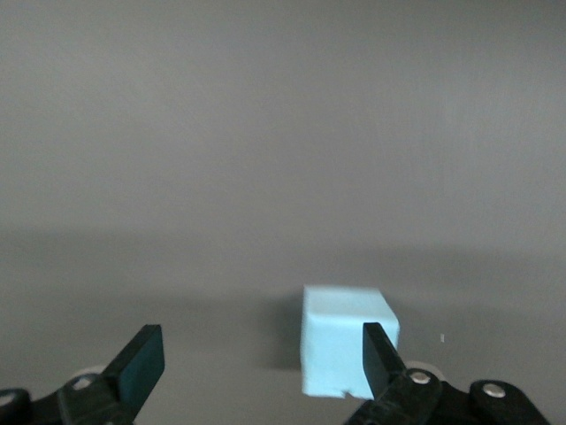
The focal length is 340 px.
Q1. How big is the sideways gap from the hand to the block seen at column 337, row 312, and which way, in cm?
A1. 4.5 right

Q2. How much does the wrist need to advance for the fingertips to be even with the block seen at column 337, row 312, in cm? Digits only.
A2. 6.9

